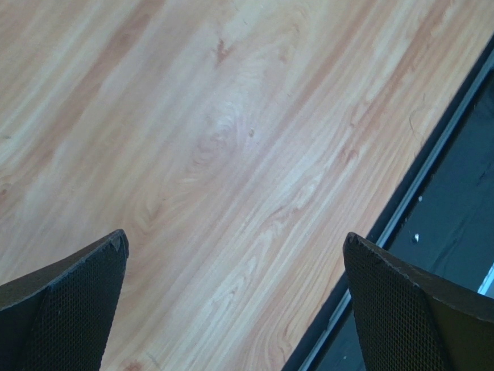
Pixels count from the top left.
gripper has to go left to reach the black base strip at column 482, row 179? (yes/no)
no

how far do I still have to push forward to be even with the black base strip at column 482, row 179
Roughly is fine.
7 in or so.

